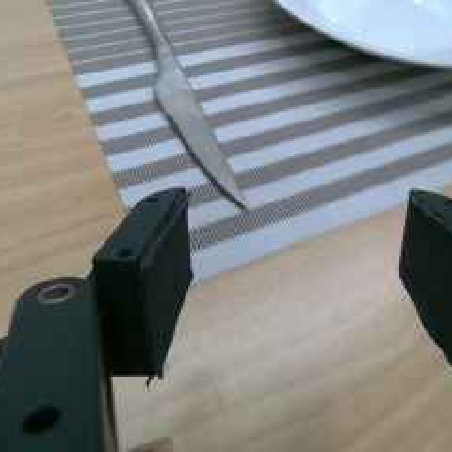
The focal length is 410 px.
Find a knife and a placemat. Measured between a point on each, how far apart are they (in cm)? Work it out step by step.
Knife: at (187, 104), depth ≈ 22.9 cm
Placemat: at (324, 142), depth ≈ 22.7 cm
Difference in the image plane ≈ 8.0 cm
Depth difference = 22.9 − 22.7 = 0.2 cm
Distance = √(difference in the image plane² + depth difference²) = √(8.0² + 0.2²) = 8.0 cm
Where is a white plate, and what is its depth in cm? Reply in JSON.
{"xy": [426, 23], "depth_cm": 29.8}
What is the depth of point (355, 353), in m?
0.163
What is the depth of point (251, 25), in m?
0.283
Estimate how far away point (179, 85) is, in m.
0.237
